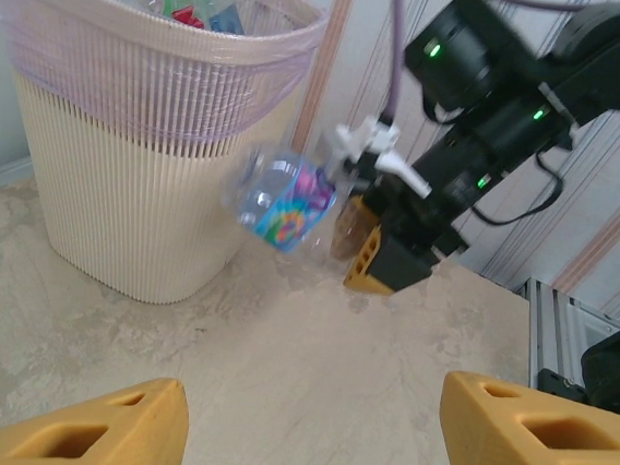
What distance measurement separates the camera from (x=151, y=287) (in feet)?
1.467

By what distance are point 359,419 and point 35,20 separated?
0.442 m

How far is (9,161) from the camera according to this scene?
61.0cm

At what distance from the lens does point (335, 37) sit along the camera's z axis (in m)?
0.688

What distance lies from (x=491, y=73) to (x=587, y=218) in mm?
491

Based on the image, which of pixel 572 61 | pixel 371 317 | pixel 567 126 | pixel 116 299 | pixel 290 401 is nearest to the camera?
pixel 572 61

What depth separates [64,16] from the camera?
286 millimetres

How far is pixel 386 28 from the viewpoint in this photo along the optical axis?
2.137 feet

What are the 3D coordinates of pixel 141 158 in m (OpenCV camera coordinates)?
(-0.136, -0.059, 0.341)

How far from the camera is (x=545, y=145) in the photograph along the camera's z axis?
12.26 inches

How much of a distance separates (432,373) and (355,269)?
23.9cm

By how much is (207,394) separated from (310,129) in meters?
0.517

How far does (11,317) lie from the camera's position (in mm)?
405

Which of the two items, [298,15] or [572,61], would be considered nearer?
[572,61]

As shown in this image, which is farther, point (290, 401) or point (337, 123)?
point (337, 123)

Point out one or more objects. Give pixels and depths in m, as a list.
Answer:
- bottle (283, 202): 0.285 m
- bin (127, 198): 0.371 m

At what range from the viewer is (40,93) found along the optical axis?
0.342 m

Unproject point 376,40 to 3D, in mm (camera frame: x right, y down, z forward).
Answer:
(103, -299, 666)
